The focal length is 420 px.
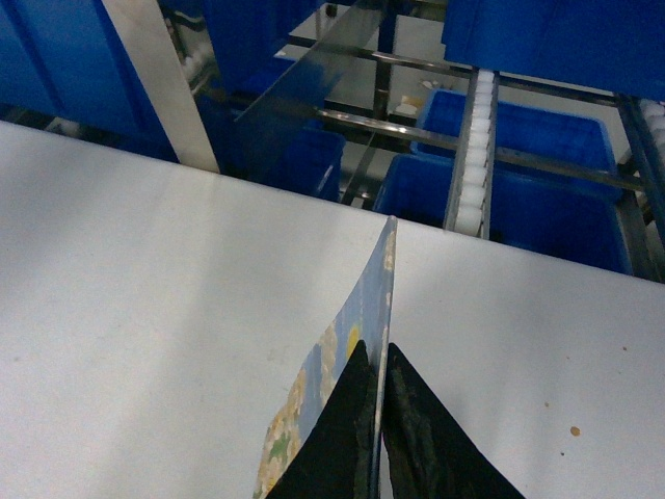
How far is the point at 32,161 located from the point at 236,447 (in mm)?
291

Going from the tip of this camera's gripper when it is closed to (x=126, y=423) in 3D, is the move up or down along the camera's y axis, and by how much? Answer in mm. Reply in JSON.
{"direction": "down", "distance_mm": 70}

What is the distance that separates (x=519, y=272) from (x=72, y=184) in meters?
0.342

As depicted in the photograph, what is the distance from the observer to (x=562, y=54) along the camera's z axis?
55.0cm

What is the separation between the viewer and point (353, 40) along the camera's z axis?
0.644m

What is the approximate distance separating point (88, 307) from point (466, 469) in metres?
0.278

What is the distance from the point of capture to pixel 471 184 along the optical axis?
1.376 feet

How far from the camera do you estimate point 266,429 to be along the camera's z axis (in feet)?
0.757

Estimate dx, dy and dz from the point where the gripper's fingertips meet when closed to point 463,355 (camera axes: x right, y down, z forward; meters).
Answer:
(0.064, 0.035, 0.150)

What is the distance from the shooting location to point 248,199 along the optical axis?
1.031 feet

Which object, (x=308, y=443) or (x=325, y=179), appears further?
(x=325, y=179)

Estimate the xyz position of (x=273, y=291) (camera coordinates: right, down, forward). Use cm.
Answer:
(-4.6, 2.2, 27.5)

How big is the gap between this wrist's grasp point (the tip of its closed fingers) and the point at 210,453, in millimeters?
169

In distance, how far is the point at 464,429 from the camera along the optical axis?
0.229m

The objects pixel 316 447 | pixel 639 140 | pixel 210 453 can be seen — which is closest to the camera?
pixel 316 447

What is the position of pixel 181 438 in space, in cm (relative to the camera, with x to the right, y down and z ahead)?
(-8.9, 9.9, 22.9)

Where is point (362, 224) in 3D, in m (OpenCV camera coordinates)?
(0.014, -0.025, 0.303)

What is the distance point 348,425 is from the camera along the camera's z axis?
7.1cm

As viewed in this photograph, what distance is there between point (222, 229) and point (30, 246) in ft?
0.454

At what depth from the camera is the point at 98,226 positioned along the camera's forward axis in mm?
305

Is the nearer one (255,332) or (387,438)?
(387,438)

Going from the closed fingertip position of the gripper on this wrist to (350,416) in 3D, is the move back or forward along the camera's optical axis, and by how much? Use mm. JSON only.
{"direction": "back", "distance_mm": 28}

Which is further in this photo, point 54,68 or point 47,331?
point 54,68

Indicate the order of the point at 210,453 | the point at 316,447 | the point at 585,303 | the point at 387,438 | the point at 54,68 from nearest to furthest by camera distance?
the point at 316,447
the point at 387,438
the point at 210,453
the point at 585,303
the point at 54,68

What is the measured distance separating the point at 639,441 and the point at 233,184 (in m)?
0.307

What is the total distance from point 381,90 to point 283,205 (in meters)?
0.809

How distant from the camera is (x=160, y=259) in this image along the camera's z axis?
289mm
